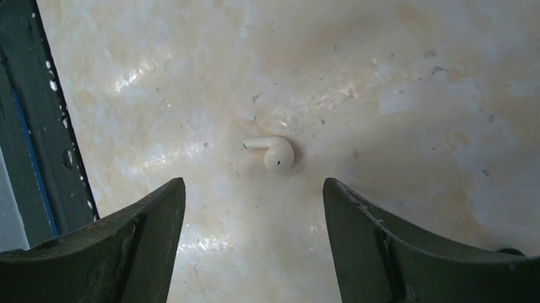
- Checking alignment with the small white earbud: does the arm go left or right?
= right
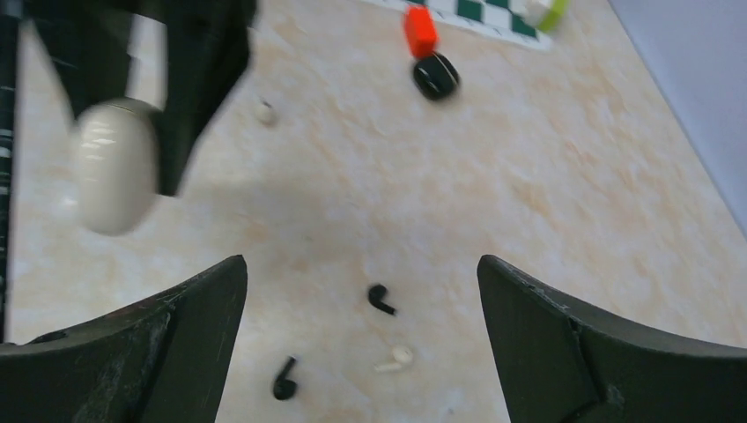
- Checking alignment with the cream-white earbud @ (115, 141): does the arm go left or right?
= left
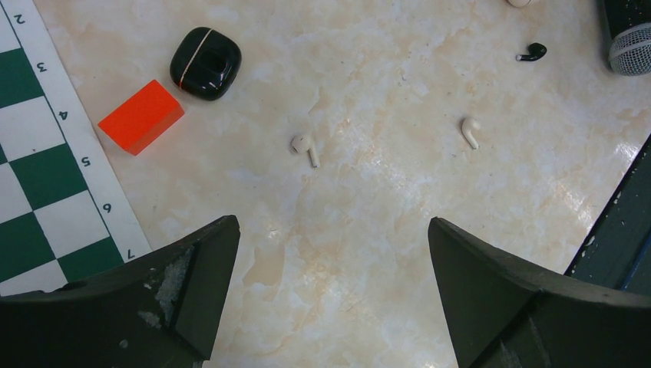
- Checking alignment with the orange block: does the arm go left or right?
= left
